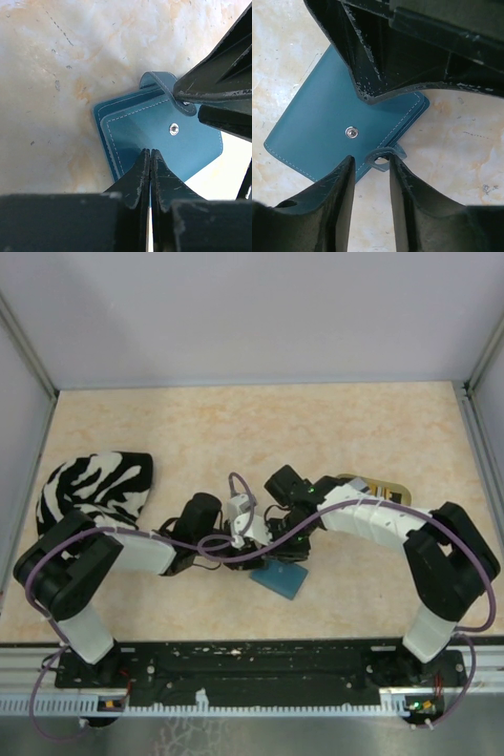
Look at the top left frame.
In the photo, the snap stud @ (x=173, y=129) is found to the right of the gripper.
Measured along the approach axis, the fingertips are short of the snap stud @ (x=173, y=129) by 0.024m.
